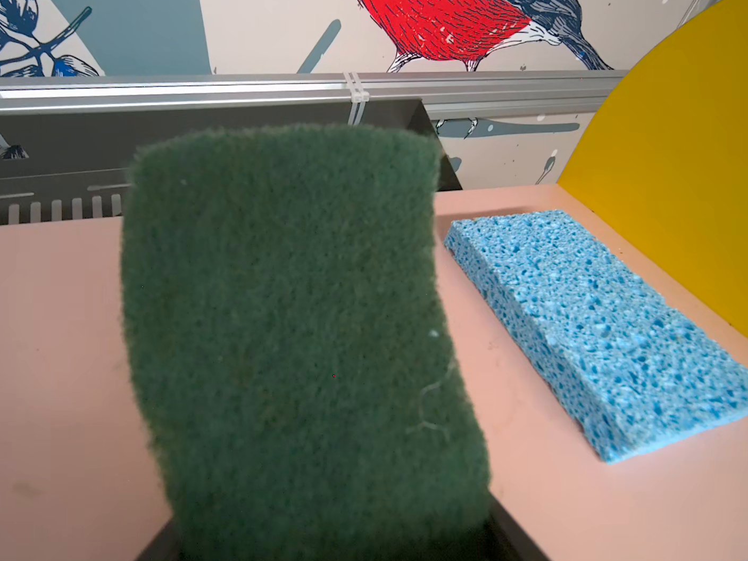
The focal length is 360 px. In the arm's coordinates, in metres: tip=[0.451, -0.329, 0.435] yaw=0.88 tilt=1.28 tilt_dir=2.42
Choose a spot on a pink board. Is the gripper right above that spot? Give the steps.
Pink board: at (11, 378)
Going straight down, the gripper lands at: (332, 516)
Error right in the picture ≈ -0.113 m
Error up in the picture ≈ 0.038 m
Picture right, in the arm's axes = (cos(yaw), sin(yaw)) = (cos(0.88), sin(0.88)) = (0.637, 0.771)
Picture up, in the arm's axes = (-sin(yaw), cos(yaw)) = (-0.771, 0.637)
Move = error right × picture right + error up × picture up = -0.113 × (0.637, 0.771) + 0.038 × (-0.771, 0.637) = (-0.101, -0.063) m
New position = tip + move = (0.451, -0.329) + (-0.101, -0.063) = (0.350, -0.392) m
Distance to move = √((-0.101)² + (-0.063)²) = 0.119 m
Lined up (within 0.02 m)? 0.119 ≥ 0.02, so no
